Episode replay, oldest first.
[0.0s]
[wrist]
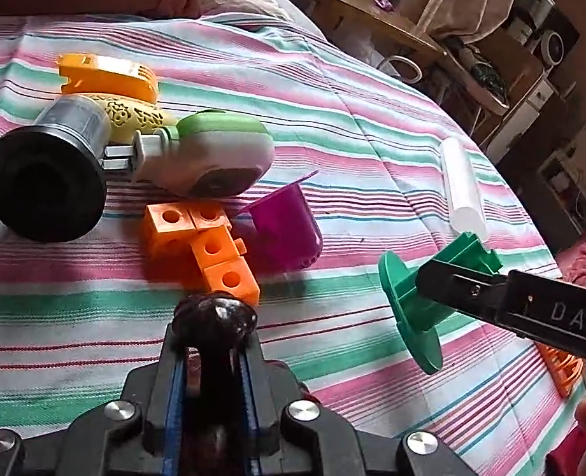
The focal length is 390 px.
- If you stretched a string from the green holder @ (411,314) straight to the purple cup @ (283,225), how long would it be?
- 8.1cm.
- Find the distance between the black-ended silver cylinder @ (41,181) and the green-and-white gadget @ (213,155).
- 8.4cm.
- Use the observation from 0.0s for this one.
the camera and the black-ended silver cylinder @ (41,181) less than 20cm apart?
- Yes.
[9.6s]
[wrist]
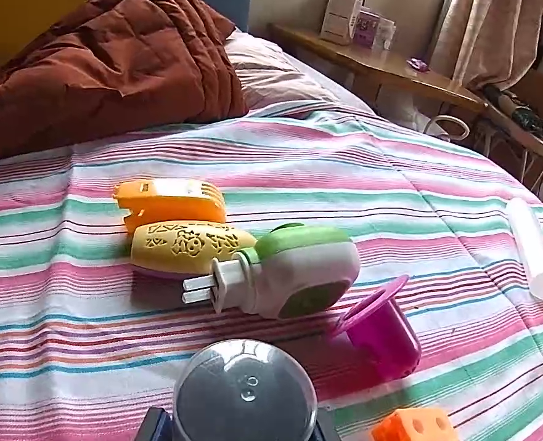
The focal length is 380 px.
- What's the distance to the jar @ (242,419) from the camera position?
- 8.9cm.
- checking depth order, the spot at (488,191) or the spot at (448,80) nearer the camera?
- The spot at (488,191).
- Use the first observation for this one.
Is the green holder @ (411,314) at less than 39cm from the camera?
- Yes.
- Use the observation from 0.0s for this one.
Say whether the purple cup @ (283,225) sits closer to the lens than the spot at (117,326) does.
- No.
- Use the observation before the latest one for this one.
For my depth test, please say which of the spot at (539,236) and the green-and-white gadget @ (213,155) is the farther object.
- The spot at (539,236).
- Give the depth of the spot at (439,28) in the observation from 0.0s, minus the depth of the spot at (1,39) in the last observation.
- 80.4cm.
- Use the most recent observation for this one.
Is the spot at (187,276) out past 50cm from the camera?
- No.
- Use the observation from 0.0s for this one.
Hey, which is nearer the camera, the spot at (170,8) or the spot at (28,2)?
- The spot at (28,2).
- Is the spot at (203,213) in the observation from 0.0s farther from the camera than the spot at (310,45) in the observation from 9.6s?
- No.
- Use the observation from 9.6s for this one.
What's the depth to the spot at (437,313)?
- 23.9cm.
